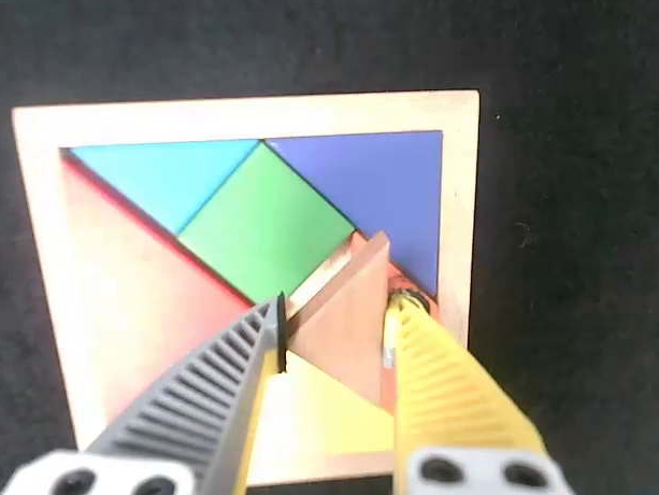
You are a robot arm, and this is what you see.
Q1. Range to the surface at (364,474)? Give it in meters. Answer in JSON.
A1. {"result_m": 0.16}

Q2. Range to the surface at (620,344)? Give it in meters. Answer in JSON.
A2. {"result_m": 0.16}

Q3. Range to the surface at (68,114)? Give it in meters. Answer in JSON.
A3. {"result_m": 0.12}

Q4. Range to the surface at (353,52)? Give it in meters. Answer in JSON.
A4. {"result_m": 0.13}

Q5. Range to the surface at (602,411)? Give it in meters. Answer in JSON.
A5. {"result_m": 0.17}

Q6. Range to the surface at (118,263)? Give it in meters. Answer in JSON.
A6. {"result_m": 0.13}

